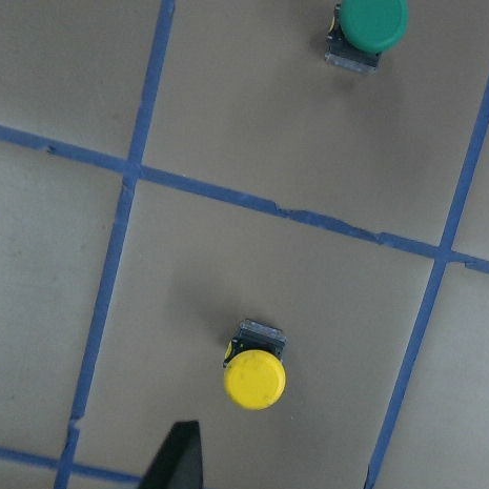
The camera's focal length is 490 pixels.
does the tool need to go right to center on the yellow cap @ (256,373)
Answer yes or no. No.
The yellow cap @ (256,373) is how far from the camera? Measure in mm. A rough figure will do. 300
